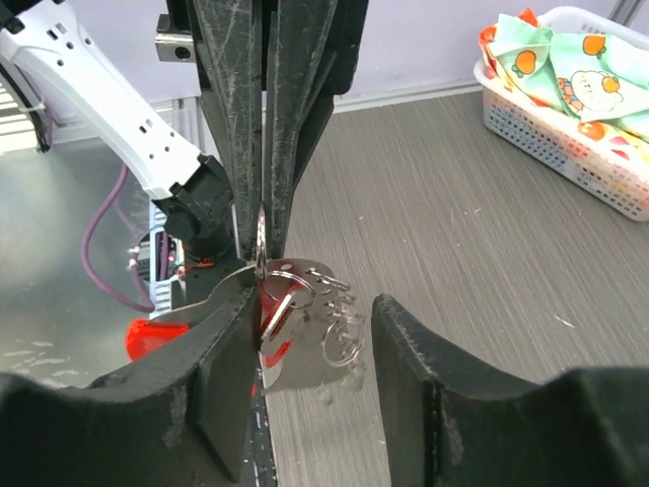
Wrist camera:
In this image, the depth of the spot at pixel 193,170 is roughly 47.4 cm.
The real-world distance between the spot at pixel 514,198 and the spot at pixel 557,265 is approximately 11.7 cm.
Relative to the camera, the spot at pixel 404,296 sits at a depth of 55.9 cm.
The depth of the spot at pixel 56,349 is 52.5 cm.
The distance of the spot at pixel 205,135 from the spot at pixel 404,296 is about 41.5 cm.
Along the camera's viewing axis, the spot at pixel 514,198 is 64.0 cm out.
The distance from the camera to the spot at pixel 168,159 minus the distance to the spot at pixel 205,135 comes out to -26.1 cm.
